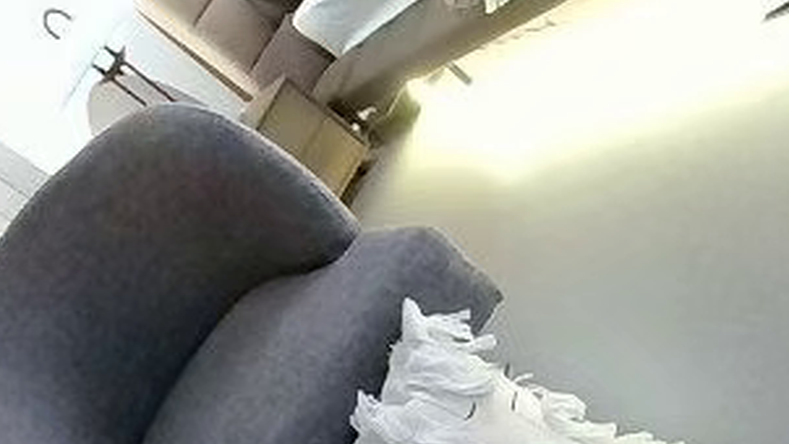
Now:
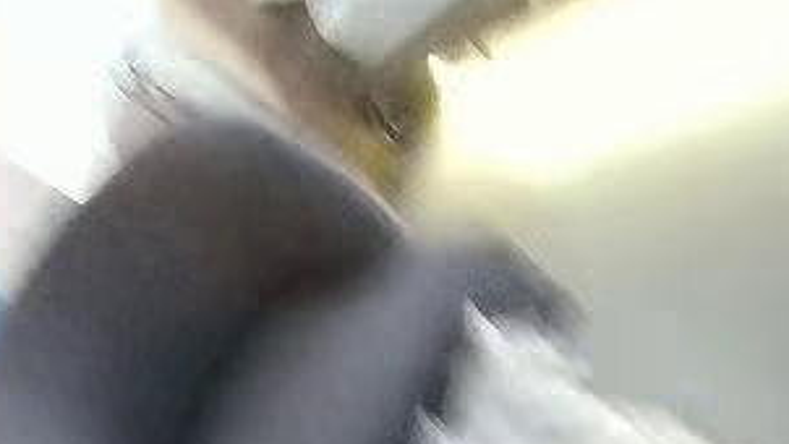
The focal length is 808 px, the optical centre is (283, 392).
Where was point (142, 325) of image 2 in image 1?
[108, 302]
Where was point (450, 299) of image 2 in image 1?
[387, 291]
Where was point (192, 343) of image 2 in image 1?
[155, 321]
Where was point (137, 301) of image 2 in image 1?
[104, 280]
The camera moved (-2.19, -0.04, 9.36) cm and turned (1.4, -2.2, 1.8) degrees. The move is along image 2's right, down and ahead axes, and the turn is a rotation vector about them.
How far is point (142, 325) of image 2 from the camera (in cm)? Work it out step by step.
In image 1: (108, 302)
Lens distortion: small
Corrected for the turn = (108, 302) rotated by (-1.4, 2.2, -1.8) degrees = (138, 328)
Parallax in x = 138 - 142 = -4 px, too small to triangulate
Depth by eye ≈ 135.4 cm
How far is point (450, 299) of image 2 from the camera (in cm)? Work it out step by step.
In image 1: (387, 291)
Lens distortion: small
Corrected for the turn = (387, 291) rotated by (-1.4, 2.2, -1.8) degrees = (415, 307)
Parallax in x = 415 - 450 = -35 px
Pixels from centre = 415 - 283 = 132 px
Depth = (focal length * move right - pixels from centre * move ahead) / parallax = (808 * (-2.19) - 132 * 9.36) / (-35) = (-1769.52 - 1235.52) / (-35) = -3005.04 / (-35) = 85.9 cm
